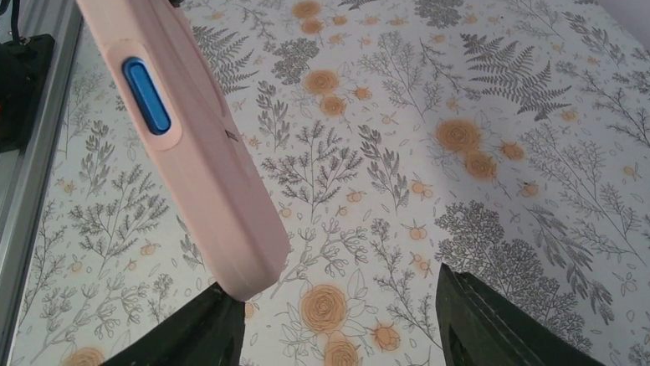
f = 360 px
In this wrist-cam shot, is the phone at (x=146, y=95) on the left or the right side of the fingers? left
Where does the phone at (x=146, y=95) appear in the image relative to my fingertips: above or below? above
